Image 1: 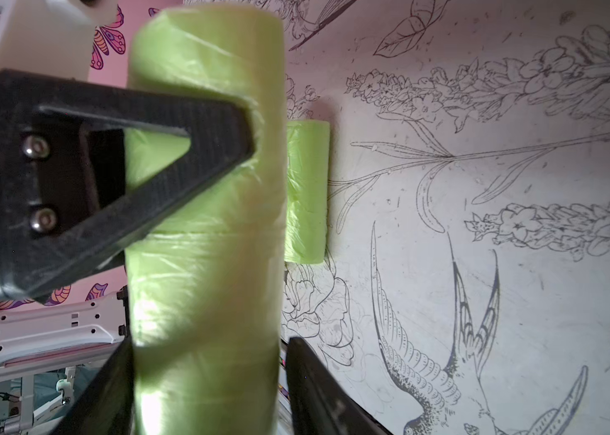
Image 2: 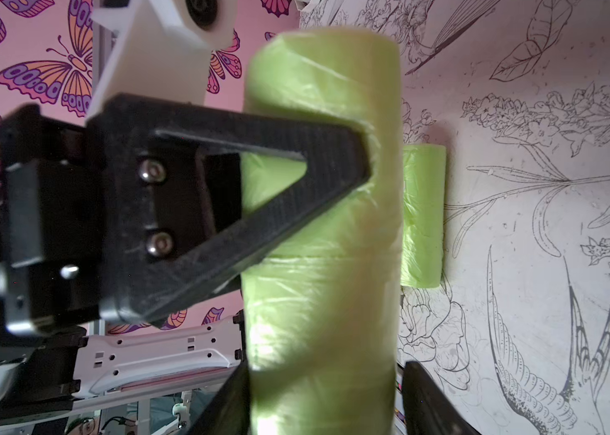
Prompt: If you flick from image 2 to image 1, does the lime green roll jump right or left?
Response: left

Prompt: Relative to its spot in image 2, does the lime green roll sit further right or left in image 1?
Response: left

